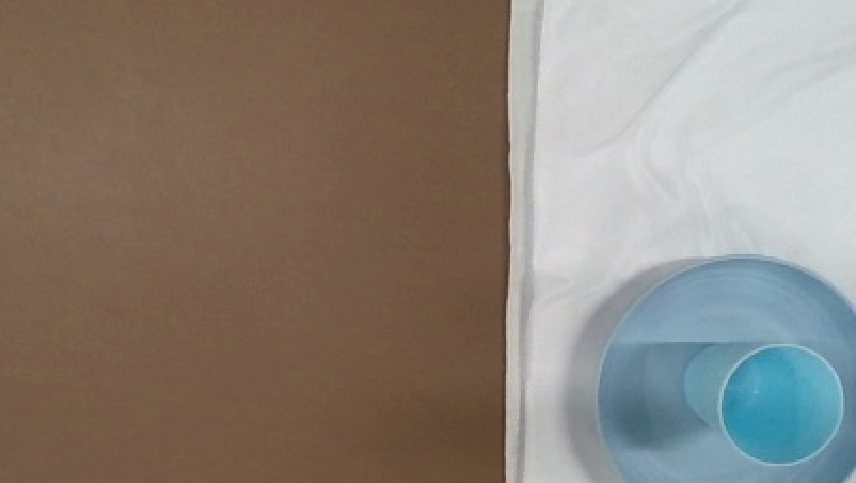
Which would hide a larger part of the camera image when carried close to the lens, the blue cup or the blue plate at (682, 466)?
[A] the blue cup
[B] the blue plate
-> B
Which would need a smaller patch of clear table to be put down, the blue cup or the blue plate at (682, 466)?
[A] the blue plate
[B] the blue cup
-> B
